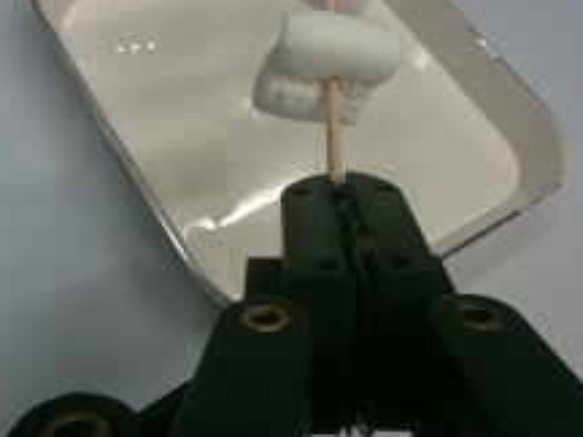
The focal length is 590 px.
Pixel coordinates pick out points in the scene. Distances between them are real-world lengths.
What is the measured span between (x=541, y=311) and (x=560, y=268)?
0.021 metres

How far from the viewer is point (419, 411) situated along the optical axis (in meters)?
0.078

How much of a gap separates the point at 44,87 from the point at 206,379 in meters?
0.145

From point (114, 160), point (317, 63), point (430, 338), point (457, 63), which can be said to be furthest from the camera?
point (457, 63)

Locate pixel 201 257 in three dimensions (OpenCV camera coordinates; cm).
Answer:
(-2.5, 1.1, 16.3)

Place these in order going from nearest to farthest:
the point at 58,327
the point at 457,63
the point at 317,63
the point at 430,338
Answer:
the point at 430,338 → the point at 317,63 → the point at 58,327 → the point at 457,63

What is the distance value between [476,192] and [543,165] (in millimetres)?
27

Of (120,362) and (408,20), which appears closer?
(120,362)

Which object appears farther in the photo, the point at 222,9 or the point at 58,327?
the point at 222,9

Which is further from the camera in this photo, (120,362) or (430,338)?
(120,362)

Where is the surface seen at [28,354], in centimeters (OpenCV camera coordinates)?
(-6.3, 3.2, 13.8)

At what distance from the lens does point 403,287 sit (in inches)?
3.06

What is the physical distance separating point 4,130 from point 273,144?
0.081m

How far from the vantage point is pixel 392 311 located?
78mm

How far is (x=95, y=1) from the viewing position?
19.7 cm

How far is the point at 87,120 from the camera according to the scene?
17.6 centimetres

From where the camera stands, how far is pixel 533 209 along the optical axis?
8.50 inches

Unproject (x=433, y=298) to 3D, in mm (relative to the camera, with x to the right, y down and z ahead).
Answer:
(19, 11, 79)

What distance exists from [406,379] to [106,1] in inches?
6.80

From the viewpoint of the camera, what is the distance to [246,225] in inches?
6.81

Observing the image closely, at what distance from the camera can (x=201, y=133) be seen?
0.604 ft

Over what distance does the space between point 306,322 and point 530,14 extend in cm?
26.4

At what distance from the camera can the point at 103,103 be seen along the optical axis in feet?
0.584
